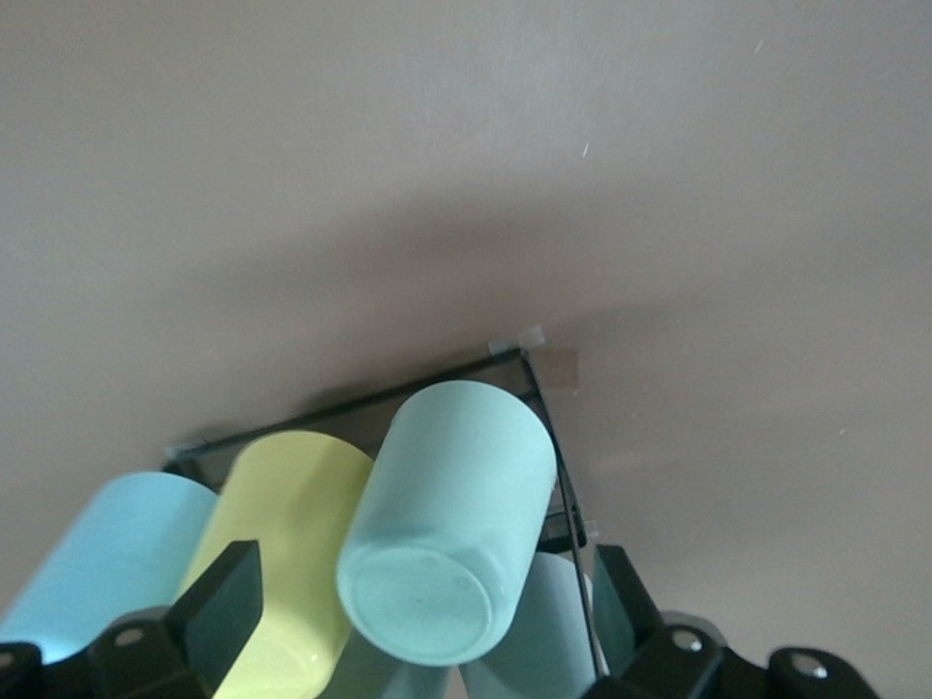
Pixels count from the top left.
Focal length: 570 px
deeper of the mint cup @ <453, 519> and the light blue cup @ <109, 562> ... The light blue cup
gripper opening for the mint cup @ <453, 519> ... 6.1 cm
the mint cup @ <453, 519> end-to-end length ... 10.1 cm
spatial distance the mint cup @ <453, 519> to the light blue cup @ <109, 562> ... 14.1 cm
